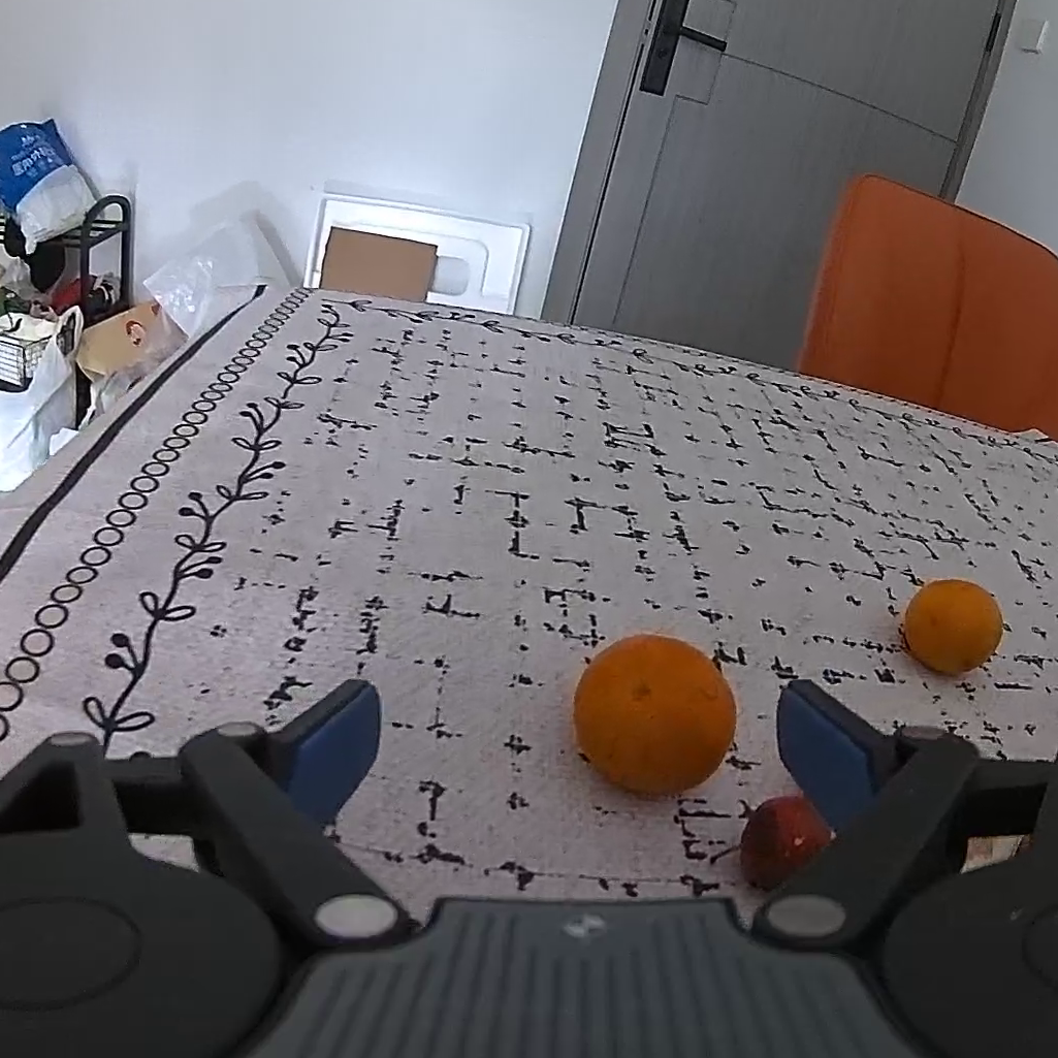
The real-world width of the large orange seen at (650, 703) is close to 41 millimeters.
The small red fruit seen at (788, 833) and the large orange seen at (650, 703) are 47 millimeters apart.
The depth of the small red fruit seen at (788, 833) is 169 millimeters.
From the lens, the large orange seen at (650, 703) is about 184 millimeters away.
